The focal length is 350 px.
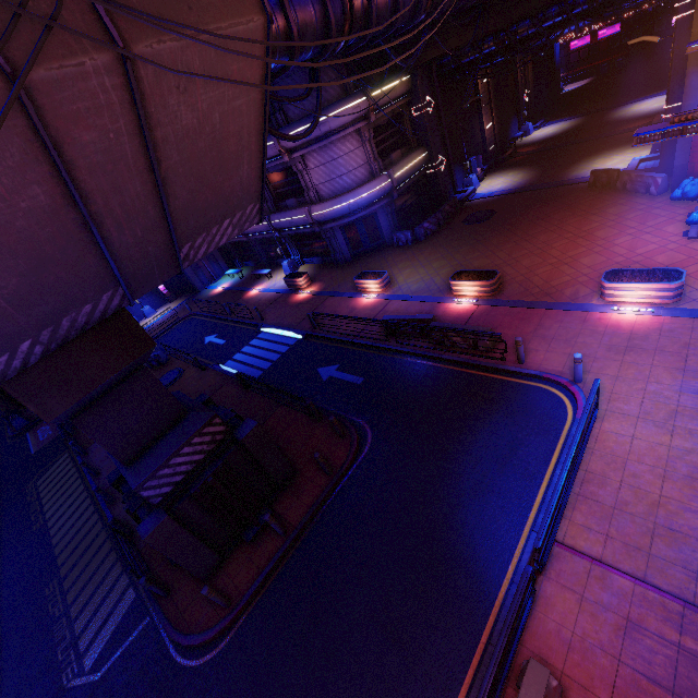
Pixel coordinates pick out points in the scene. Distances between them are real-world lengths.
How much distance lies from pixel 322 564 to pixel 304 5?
14663mm

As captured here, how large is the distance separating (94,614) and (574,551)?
45.9 feet

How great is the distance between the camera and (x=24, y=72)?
252cm

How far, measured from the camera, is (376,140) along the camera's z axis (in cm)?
2309

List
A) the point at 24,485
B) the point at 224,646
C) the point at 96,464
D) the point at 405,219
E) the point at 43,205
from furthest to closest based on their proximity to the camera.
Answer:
the point at 405,219 > the point at 24,485 > the point at 96,464 > the point at 224,646 > the point at 43,205

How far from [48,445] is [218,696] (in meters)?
20.5

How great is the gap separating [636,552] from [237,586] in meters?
9.74

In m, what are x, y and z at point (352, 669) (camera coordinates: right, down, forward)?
(0.08, 6.95, 7.58)

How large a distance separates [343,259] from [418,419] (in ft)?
54.4

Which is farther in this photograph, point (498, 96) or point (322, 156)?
point (498, 96)

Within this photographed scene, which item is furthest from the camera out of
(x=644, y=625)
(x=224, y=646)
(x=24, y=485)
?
(x=24, y=485)

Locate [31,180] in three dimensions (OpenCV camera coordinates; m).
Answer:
(-4.54, -2.40, 4.98)

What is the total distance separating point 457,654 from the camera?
23.4ft

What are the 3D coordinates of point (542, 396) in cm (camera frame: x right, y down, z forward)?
(616, 151, 1110)

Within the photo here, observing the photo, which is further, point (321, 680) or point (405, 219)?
point (405, 219)

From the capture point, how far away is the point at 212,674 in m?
8.50

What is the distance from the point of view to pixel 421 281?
19500mm

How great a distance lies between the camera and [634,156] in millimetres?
21828

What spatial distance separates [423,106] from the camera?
77.5 feet

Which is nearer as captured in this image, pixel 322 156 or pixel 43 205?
pixel 43 205

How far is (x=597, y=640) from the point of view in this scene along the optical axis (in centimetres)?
642

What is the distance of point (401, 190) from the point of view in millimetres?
24422

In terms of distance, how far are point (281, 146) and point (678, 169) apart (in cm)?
2058
